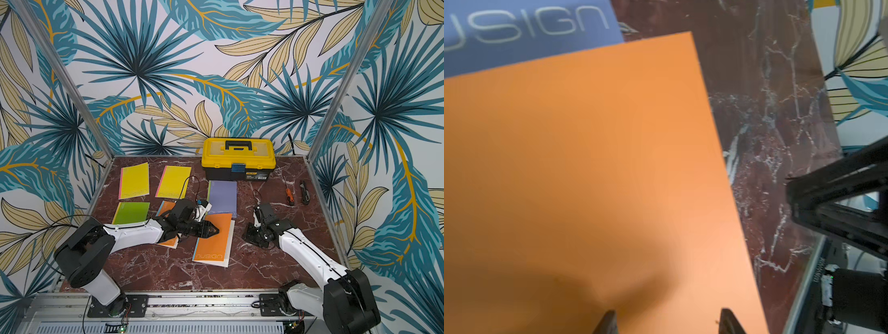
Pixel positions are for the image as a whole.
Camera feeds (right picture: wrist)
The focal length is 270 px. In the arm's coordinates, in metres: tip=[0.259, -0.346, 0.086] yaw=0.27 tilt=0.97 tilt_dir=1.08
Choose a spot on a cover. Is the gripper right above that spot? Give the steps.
Cover: at (515, 185)
Where the gripper would land: (626, 305)
Gap right in the image ≈ -0.043 m
Gap up in the image ≈ 0.044 m
Image right, in the arm's axes = (cos(yaw), sin(yaw)) = (cos(0.27), sin(0.27)) = (0.964, 0.267)
Image up, in the arm's axes = (-sin(yaw), cos(yaw)) = (-0.267, 0.964)
Move = gap right · image right + gap up · image up = -0.043 · (0.964, 0.267) + 0.044 · (-0.267, 0.964) = (-0.053, 0.031) m
New position = tip + move = (0.259, -0.346) + (-0.053, 0.031) = (0.206, -0.315) m
Length of the move = √((-0.053)² + 0.031²) = 0.061 m
Lined up (within 0.02 m)? 0.061 ≥ 0.02, so no
